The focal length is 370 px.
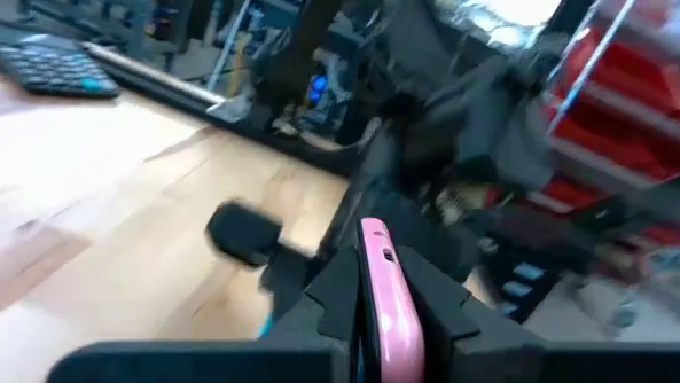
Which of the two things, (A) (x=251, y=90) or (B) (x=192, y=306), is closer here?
(B) (x=192, y=306)

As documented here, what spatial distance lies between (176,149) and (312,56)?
0.776 feet

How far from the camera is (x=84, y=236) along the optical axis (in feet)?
0.95

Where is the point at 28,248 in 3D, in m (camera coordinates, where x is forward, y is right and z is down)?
(0.256, -0.218, 0.040)

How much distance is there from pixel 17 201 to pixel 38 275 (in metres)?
0.09

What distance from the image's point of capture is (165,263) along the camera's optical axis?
0.30 metres

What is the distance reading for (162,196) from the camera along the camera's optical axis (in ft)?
1.28

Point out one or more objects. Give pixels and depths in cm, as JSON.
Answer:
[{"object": "phone", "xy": [387, 304], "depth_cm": 7.3}]

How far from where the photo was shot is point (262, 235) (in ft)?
0.79

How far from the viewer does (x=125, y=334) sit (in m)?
0.23

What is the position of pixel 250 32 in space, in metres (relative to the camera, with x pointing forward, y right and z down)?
(1.071, -0.258, -0.457)

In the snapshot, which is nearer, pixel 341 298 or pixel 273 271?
pixel 341 298

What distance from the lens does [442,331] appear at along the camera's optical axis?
2.53 inches

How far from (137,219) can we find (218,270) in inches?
3.57

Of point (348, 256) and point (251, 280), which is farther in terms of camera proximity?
point (251, 280)

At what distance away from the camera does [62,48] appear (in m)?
0.56

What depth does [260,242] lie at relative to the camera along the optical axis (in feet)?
0.77

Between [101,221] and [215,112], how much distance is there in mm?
366
